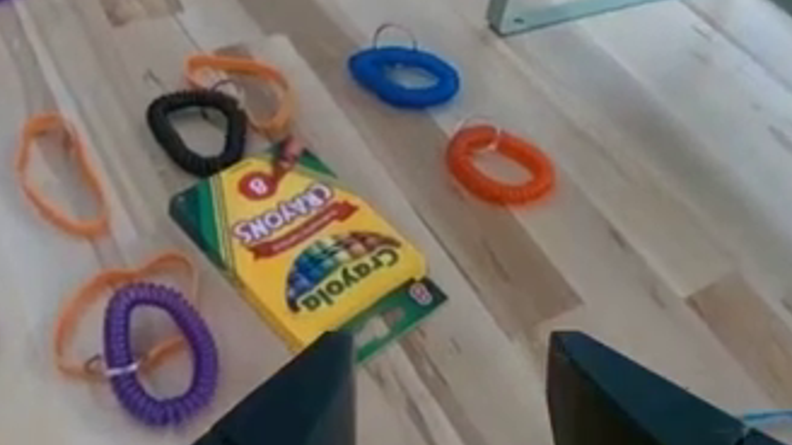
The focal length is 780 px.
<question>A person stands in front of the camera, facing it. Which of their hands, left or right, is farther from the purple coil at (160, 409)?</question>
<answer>Left.</answer>
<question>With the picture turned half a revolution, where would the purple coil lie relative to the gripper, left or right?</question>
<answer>Right.</answer>
